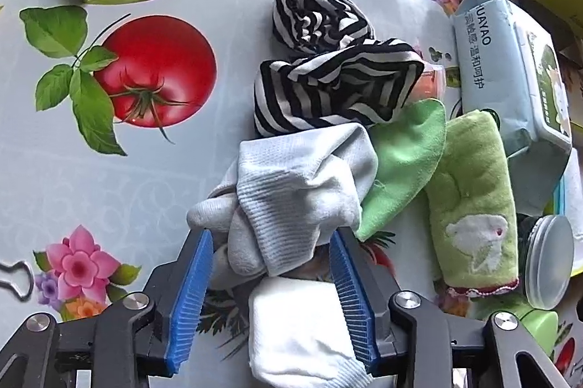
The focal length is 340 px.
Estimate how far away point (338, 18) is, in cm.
18.8
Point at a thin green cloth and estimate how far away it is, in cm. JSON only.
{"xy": [409, 160], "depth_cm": 16.4}
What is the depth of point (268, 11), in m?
0.203
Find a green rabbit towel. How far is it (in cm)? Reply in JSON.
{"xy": [475, 205], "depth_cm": 17.5}
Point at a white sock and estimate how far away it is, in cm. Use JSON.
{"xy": [304, 337], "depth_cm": 14.3}
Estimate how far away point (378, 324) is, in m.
0.070
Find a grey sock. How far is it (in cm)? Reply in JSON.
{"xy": [298, 199], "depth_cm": 14.0}
